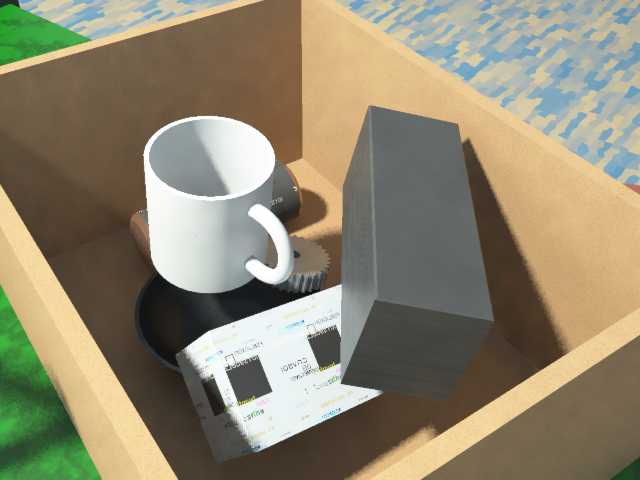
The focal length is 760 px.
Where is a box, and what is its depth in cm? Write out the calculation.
Pixel: (269, 375)
Opposite edges: (253, 315), (302, 430)
Span in the image = √((302 − 253)² + (430 − 315)²) = 125 px
Physical span ≈ 6.9 cm
Distance from the camera = focal length × physical span / span in the image = 760 × 6.9 / 125 = 42.0 cm
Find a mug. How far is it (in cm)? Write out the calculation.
Pixel: (213, 226)
Opposite edges: (201, 116), (228, 290)
Span in the image = √((228 − 201)² + (290 − 116)²) = 176 px
Physical span ≈ 11.6 cm
Distance from the camera = focal length × physical span / span in the image = 760 × 11.6 / 176 = 50.1 cm
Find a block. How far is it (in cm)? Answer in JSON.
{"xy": [410, 259], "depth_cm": 38.7}
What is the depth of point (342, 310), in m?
0.442
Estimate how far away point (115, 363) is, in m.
0.541
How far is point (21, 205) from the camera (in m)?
0.577
